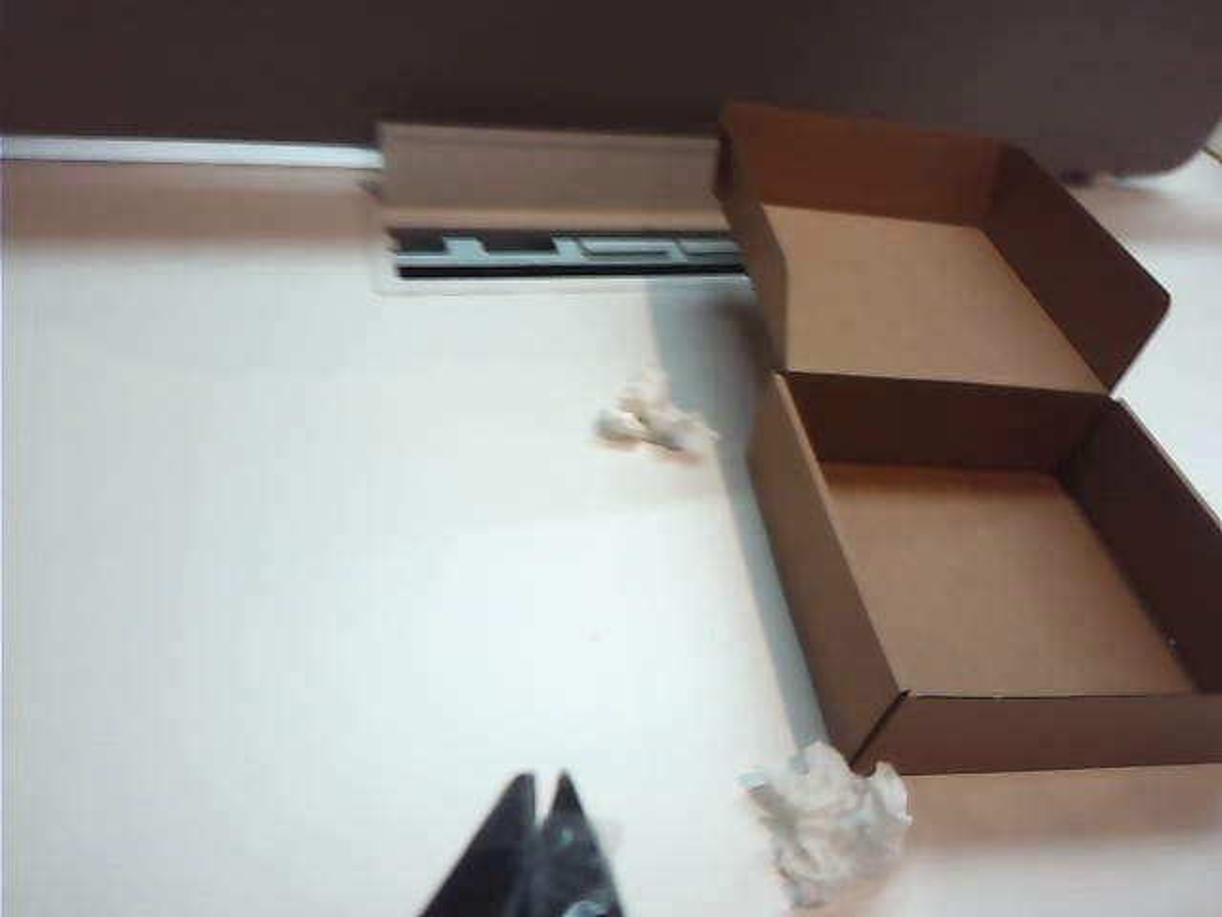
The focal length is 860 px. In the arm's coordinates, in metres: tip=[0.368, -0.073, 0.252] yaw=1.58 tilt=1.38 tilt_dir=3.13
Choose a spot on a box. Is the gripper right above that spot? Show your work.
Box: pixel (995, 574)
Spot straight below the gripper: below the image
Gap right in the image ≈ 0.228 m
Gap up in the image ≈ 0.264 m
Image right, in the arm's axes = (cos(yaw), sin(yaw)) = (cos(1.58), sin(1.58)) = (-0.009, 1.000)
Image up, in the arm's axes = (-sin(yaw), cos(yaw)) = (-1.000, -0.009)
Move = gap right × image right + gap up × image up = 0.228 × (-0.009, 1.000) + 0.264 × (-1.000, -0.009) = (-0.266, 0.226) m
Goal = tip + move = (0.368, -0.073) + (-0.266, 0.226) = (0.102, 0.153) m
Distance to move = √((-0.266)² + 0.226²) = 0.349 m
Lined up (within 0.02 m)? 0.349 ≥ 0.02, so no
